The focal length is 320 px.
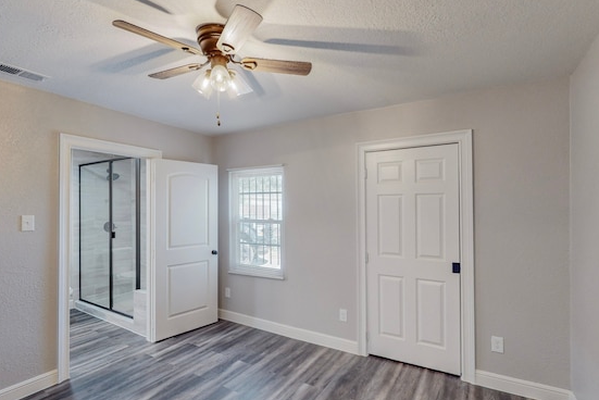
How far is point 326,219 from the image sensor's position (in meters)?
3.36

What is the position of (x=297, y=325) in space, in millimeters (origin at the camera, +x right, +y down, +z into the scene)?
(-25, 1393, 3526)

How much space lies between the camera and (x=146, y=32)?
137cm

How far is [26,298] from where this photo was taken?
247 centimetres

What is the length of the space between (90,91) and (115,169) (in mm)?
1979

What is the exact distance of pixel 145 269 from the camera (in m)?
3.87

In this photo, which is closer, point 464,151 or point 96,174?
point 464,151

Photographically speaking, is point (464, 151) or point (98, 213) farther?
point (98, 213)

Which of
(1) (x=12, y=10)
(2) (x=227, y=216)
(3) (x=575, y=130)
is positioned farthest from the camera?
(2) (x=227, y=216)

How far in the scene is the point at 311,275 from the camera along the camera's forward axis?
3448 mm

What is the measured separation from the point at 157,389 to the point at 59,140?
219cm

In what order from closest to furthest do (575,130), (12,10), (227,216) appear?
1. (12,10)
2. (575,130)
3. (227,216)

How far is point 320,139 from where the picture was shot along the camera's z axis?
11.2 feet

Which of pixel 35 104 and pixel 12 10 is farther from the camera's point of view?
pixel 35 104

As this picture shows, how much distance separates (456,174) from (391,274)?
106cm

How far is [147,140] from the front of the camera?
11.2 feet

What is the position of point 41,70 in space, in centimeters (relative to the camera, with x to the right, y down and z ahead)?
(-177, -89, 220)

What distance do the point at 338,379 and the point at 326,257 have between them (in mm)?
1141

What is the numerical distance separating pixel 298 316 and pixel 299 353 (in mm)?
437

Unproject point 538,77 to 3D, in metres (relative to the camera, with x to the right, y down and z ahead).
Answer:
(1.74, -0.89, 2.35)

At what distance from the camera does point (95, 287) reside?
4497 millimetres

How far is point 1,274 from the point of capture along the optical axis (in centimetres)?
234

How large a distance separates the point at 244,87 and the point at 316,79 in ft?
2.41
